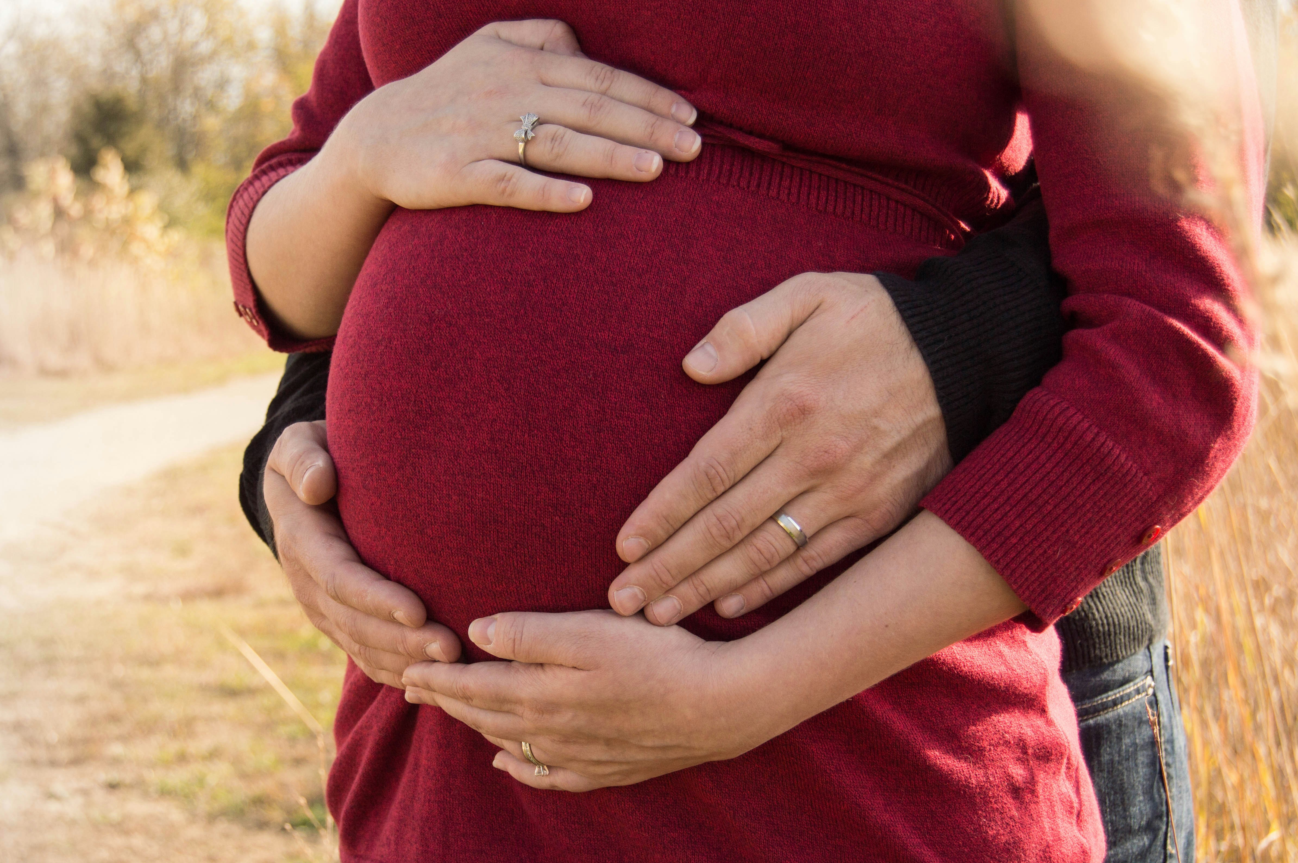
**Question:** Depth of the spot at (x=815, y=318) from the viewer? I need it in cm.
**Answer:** 59.4 cm.

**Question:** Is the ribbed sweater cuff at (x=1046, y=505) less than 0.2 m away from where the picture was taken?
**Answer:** No.

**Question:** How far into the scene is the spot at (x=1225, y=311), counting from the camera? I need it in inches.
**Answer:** 22.4 in.

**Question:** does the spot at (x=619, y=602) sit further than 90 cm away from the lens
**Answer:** No.

